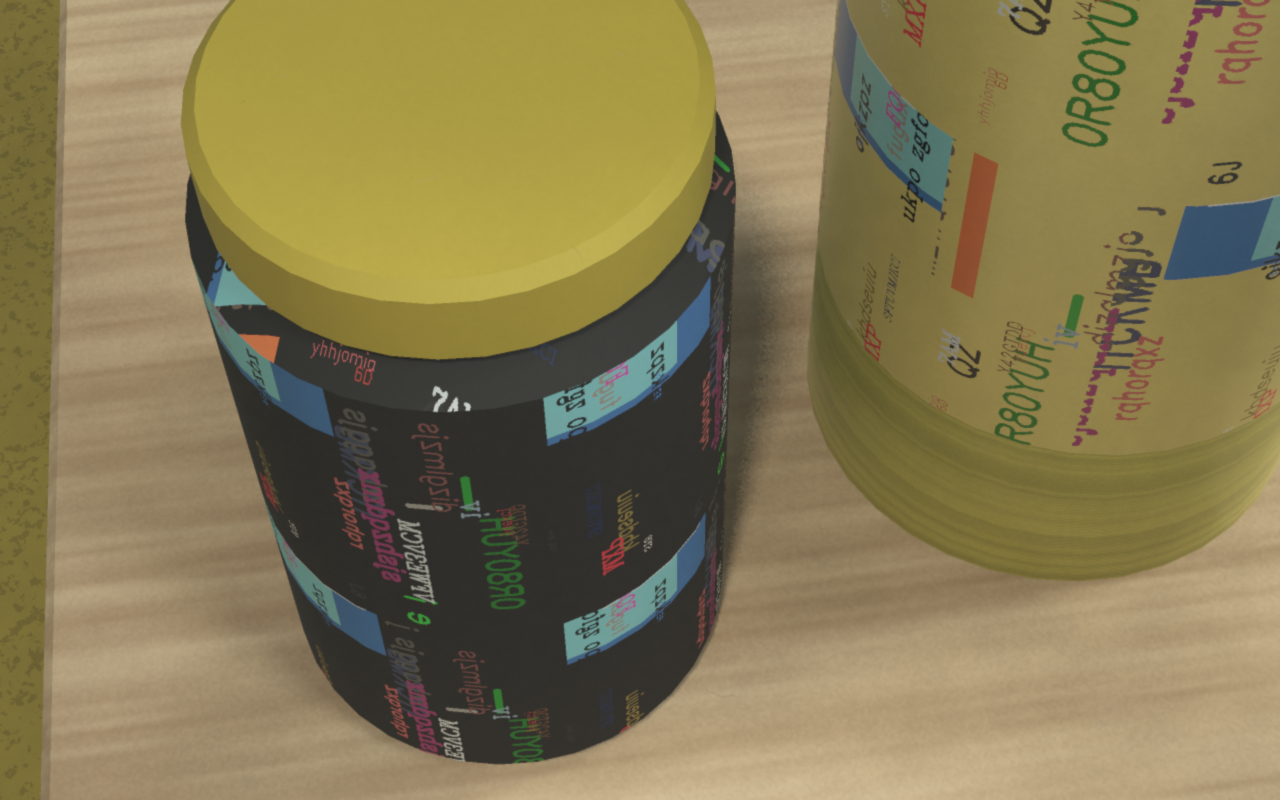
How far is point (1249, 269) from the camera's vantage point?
0.980 feet

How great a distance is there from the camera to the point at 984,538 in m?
0.36

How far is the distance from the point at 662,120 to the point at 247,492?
0.491 feet

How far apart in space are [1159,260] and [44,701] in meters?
0.20

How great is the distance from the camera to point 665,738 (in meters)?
0.35

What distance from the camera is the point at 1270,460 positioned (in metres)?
0.36

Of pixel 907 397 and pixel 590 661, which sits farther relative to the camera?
pixel 907 397

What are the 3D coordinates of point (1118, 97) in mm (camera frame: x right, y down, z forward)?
(60, -38, 270)

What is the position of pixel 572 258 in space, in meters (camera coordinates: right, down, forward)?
(-0.008, -0.016, 0.249)

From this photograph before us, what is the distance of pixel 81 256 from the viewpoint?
0.41m

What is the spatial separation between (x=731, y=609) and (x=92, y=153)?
16.3 cm

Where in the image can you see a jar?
[476, 347]

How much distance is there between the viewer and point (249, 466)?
1.258ft

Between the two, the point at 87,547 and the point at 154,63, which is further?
the point at 154,63

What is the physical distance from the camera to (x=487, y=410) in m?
0.26

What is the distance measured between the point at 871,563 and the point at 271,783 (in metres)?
0.11

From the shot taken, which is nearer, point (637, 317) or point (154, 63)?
point (637, 317)

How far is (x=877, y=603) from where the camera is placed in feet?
1.20
